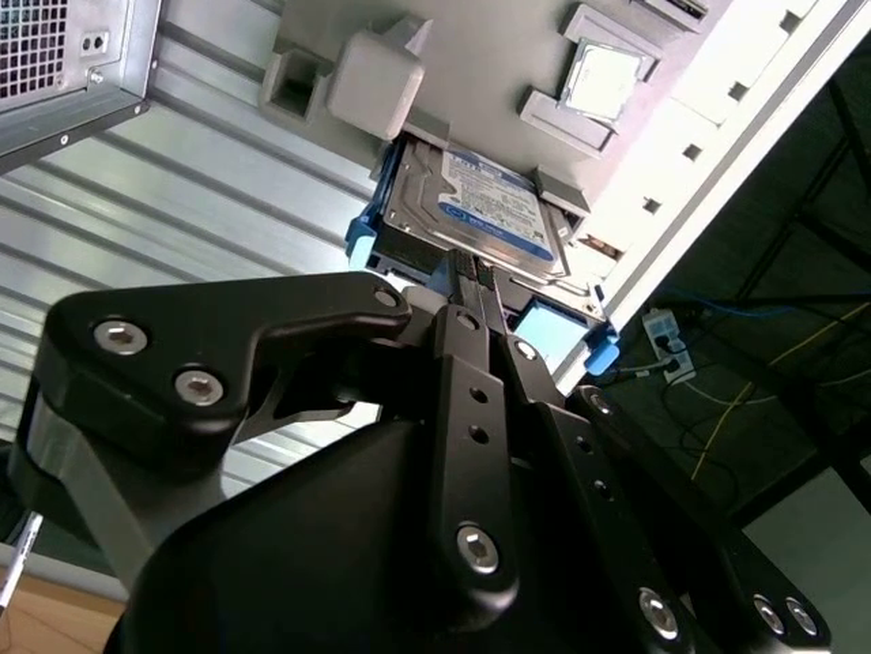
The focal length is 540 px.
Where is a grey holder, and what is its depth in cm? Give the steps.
Pixel: (357, 82)
Endpoints: (336, 66), (413, 103)
Span in pixels = √((413 - 336)² + (103 - 66)²) = 85 px
Physical span ≈ 2.9 cm
Depth = focal length · physical span / span in pixels = 540 · 2.9 / 85 = 18.4 cm
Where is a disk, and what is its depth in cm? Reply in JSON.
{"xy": [479, 209], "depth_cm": 25.5}
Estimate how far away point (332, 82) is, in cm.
18.8
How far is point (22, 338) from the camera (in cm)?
43.8
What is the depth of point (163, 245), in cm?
38.7
